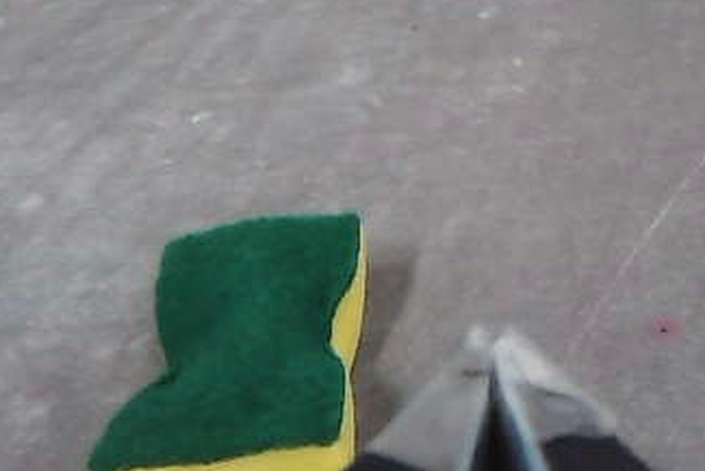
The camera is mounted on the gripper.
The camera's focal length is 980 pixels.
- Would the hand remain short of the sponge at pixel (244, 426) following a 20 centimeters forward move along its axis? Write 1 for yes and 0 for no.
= 0
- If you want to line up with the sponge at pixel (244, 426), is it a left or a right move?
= left
